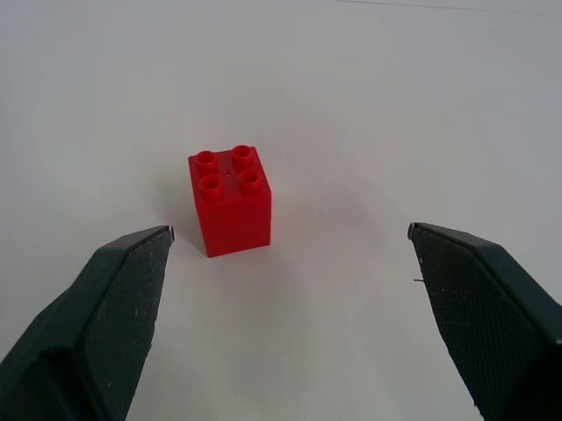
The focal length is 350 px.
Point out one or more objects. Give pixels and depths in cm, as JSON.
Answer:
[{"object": "red cube", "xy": [230, 199], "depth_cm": 13.6}]

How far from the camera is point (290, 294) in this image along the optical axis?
5.81 inches

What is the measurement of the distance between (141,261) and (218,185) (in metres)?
0.063

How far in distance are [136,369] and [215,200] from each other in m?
0.074

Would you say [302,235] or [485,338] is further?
[302,235]

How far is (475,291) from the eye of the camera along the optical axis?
7.1cm

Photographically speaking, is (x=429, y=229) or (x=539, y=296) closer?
(x=539, y=296)

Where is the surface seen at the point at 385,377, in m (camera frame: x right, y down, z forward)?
(0.038, 0.059, 0.120)

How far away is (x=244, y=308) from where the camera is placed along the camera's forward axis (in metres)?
0.143

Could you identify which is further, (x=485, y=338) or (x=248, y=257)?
(x=248, y=257)

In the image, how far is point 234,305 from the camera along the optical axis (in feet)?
0.471

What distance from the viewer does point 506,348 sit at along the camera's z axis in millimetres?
62

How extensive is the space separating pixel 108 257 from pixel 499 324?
0.078 meters

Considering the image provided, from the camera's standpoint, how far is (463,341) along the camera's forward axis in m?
0.074

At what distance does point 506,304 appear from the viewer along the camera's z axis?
63 mm

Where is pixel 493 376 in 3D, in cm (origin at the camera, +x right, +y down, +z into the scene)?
(4.1, 3.2, 6.5)

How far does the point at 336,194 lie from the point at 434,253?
91 millimetres

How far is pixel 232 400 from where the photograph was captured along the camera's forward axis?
0.117 m
